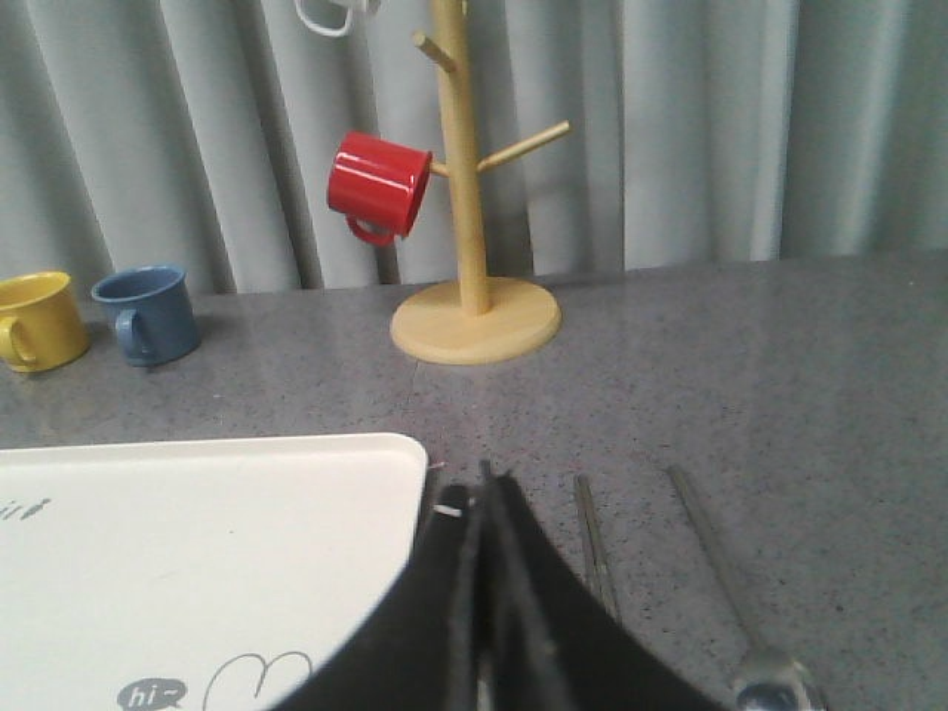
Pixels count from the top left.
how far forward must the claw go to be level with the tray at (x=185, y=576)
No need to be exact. approximately 23 cm
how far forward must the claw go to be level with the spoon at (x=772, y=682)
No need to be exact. approximately 15 cm
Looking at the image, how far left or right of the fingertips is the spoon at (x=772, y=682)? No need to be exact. right 13 cm
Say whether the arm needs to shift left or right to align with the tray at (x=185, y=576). left
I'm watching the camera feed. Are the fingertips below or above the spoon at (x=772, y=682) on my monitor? above
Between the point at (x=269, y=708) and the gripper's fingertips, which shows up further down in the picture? the point at (x=269, y=708)
